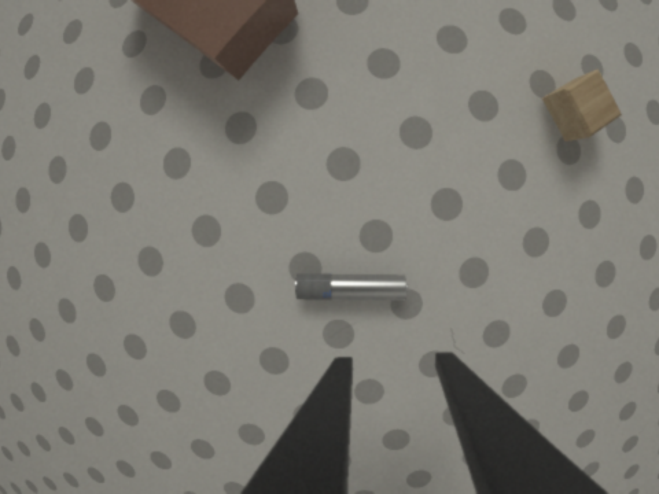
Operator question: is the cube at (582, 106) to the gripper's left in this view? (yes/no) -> no
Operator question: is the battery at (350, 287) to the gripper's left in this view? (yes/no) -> yes
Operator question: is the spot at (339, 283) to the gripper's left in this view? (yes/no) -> yes
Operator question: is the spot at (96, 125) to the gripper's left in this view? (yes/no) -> yes
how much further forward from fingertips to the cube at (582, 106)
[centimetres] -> 4.3 cm in the pointing direction.
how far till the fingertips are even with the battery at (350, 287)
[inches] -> 1.9 in in the pointing direction.
